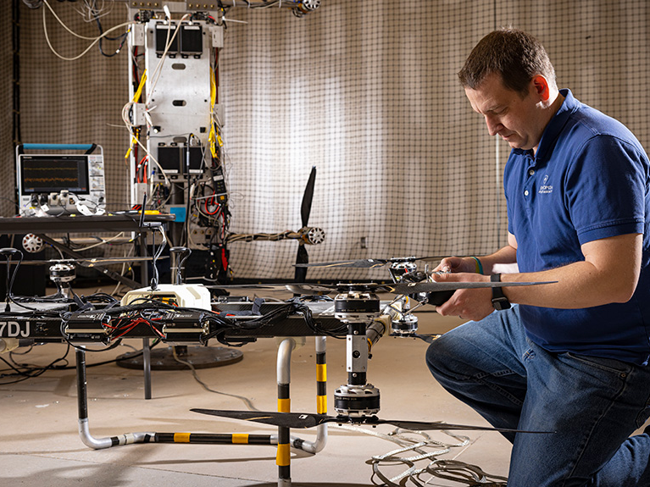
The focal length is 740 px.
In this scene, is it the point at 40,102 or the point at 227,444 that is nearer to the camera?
the point at 227,444

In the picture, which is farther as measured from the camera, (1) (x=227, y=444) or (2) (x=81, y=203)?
(2) (x=81, y=203)

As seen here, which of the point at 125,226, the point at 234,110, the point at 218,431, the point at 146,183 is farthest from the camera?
the point at 234,110

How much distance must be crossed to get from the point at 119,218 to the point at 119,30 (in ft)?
21.3

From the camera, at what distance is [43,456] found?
2582 mm

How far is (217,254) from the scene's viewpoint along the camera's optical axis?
4832 mm

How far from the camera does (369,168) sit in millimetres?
8542

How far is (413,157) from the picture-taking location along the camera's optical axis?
8483mm

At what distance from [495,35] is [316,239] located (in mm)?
4539

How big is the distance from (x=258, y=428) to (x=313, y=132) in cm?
613

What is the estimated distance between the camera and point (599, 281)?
152cm

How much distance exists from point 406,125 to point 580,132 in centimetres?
692

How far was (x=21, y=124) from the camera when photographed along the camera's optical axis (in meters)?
9.43

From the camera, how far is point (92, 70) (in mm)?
9318

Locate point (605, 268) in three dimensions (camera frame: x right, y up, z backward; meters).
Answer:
(0.57, -0.05, -1.52)

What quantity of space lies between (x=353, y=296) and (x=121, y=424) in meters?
1.79

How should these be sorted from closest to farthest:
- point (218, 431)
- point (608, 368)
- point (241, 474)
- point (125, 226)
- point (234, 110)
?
point (608, 368)
point (241, 474)
point (218, 431)
point (125, 226)
point (234, 110)

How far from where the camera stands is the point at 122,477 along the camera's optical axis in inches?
92.3

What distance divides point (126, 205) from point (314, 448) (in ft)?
23.0

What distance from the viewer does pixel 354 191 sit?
8.57m

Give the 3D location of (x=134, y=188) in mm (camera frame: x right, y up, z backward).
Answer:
(-1179, 341, -4582)

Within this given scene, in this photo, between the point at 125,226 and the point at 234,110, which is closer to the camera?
the point at 125,226

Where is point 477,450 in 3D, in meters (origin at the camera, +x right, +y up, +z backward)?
(0.54, -0.73, -2.61)
